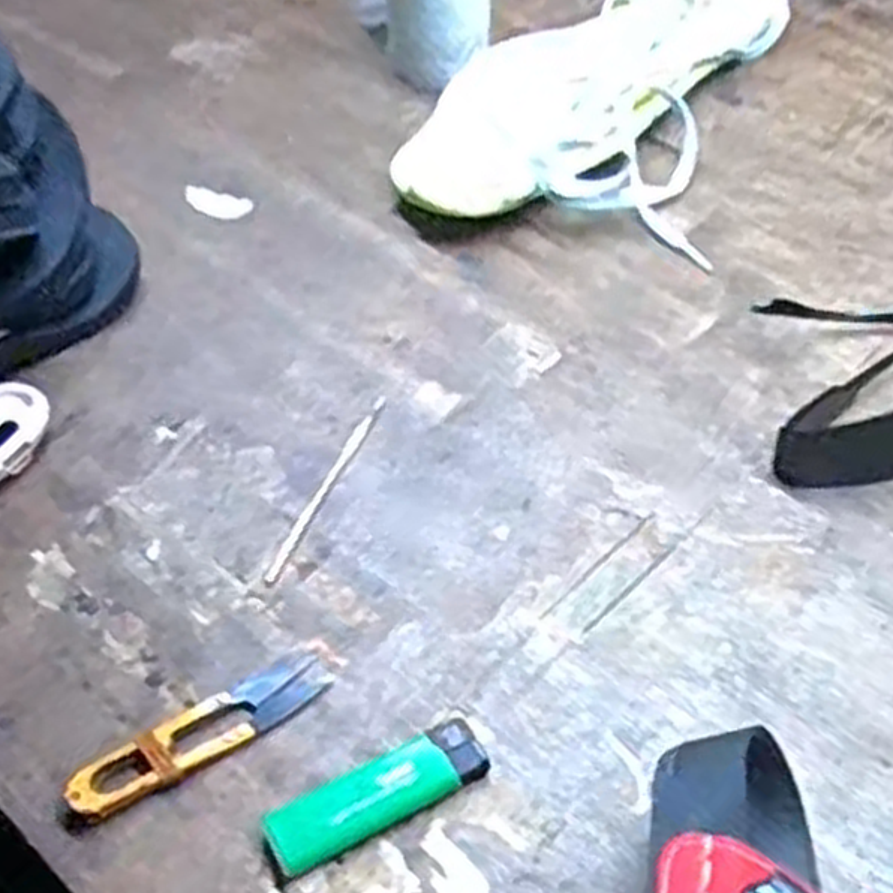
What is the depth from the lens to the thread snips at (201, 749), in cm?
43.0
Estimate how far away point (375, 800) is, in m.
0.403
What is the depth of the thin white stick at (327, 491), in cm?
49.3
